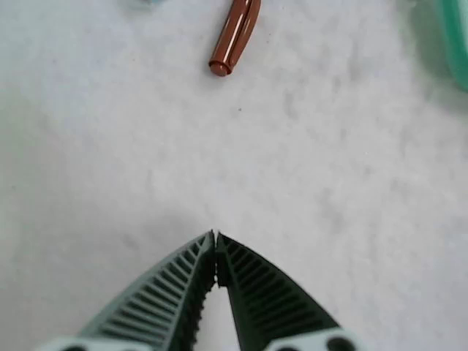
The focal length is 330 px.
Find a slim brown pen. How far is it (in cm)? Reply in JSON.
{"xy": [234, 36], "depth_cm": 15.3}
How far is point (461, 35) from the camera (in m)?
0.146
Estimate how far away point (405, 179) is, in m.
0.145
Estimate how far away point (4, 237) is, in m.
0.144
